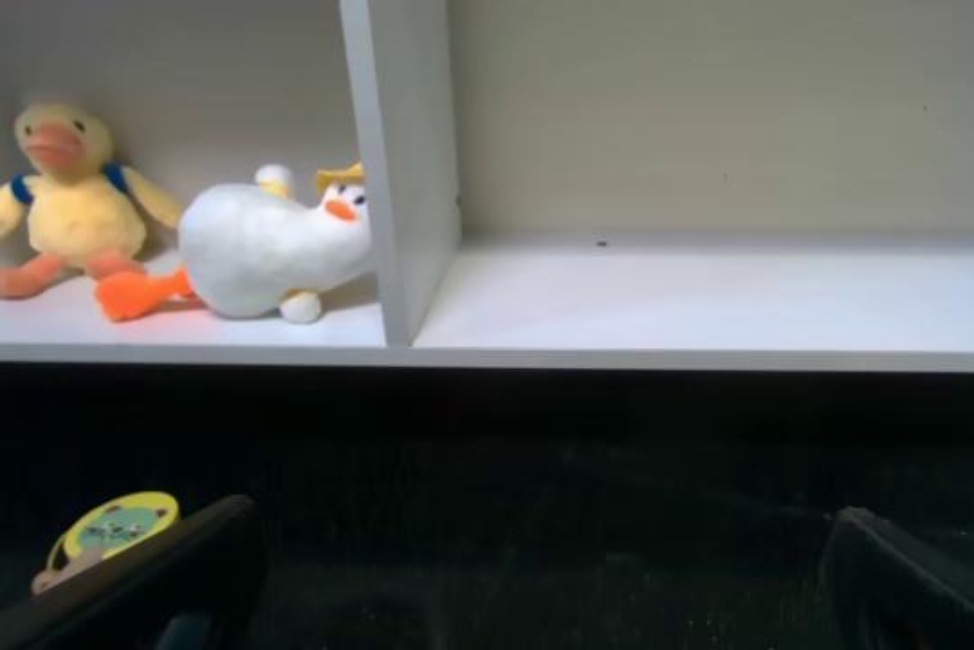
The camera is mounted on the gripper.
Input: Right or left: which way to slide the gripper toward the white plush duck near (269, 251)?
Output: left
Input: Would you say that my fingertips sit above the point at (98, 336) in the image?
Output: Nope.
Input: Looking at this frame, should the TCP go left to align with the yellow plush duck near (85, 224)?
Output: Yep.
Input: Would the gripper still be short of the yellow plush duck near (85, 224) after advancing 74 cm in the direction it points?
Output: Nope.
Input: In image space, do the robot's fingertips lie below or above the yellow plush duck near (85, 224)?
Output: Below.
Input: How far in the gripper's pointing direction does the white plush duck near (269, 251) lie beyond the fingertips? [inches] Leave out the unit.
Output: 9
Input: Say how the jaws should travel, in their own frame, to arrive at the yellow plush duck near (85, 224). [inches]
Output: left by 12, then down by 2, then forward by 12
